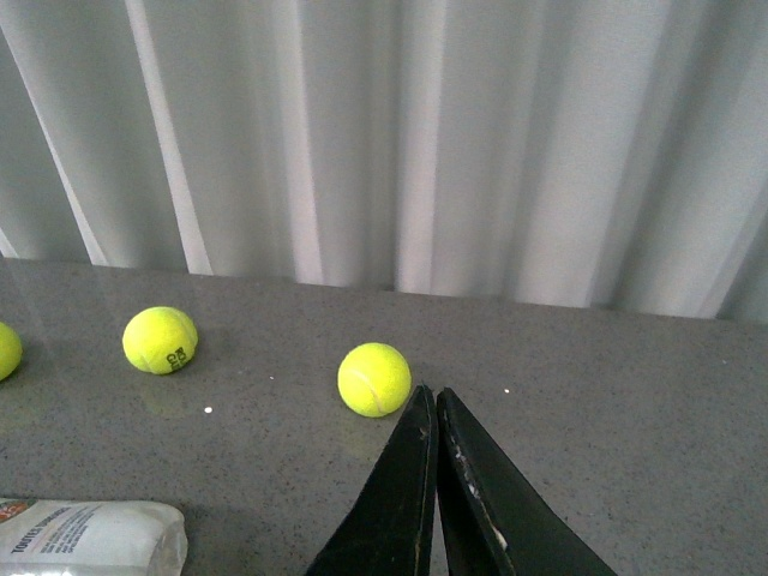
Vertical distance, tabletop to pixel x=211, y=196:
0.122 meters
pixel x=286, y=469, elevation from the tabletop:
0.000 meters
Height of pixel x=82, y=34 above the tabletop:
0.299 meters
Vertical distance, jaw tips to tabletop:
0.269 meters
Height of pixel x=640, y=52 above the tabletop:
0.301 meters
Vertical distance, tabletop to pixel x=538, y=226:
0.105 meters
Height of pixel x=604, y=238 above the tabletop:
0.101 meters
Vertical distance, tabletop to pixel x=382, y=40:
0.300 meters
